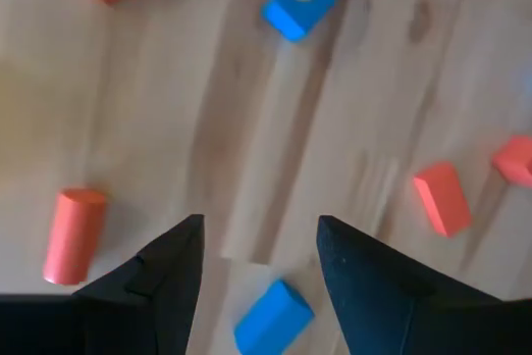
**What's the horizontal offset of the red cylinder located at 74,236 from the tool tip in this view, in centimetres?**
11.6 centimetres to the left to line up with the red cylinder located at 74,236.

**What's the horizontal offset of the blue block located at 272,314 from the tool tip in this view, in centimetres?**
1.7 centimetres to the right to line up with the blue block located at 272,314.

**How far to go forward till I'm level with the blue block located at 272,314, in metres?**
About 0.106 metres.

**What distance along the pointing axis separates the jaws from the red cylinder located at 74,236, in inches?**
Close to 3.5 inches.

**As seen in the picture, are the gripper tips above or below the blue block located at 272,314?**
The gripper tips appear above the blue block located at 272,314 in the picture.

